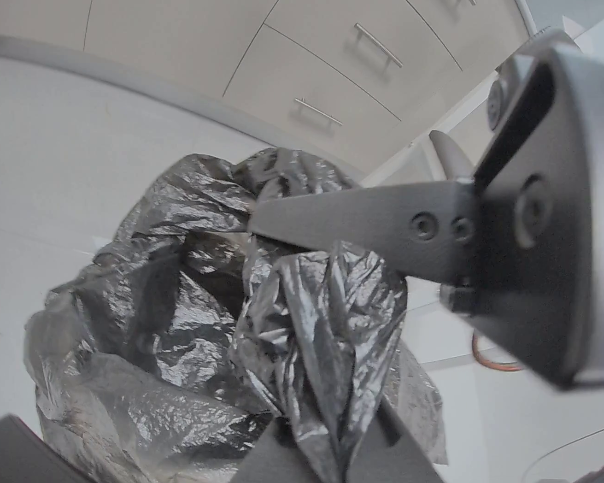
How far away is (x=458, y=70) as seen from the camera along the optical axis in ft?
1.45

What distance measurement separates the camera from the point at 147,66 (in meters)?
0.42

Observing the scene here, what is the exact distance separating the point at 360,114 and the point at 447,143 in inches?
12.21

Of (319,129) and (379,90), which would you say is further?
(319,129)

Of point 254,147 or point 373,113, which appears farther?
point 254,147

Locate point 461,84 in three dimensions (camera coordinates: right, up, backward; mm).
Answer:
(420, 426, -476)

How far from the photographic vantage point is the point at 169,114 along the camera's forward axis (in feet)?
1.85

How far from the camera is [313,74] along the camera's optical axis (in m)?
0.49

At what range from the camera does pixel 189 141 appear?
573 mm

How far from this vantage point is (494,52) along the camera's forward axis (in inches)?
14.79

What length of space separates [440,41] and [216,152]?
2.069 feet

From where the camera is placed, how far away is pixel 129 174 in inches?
17.67

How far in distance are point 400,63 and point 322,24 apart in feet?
0.66

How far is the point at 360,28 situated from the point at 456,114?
0.889 feet

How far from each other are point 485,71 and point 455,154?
15.41 inches

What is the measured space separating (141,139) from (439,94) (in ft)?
2.54

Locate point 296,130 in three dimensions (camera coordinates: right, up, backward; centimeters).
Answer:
(-1.9, 31.7, -64.2)

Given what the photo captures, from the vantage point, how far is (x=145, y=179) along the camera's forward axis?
46.9 centimetres

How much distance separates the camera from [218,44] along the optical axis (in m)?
0.41

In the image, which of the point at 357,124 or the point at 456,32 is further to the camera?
the point at 357,124

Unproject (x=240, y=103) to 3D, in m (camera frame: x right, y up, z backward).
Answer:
(-0.165, 0.350, -0.551)
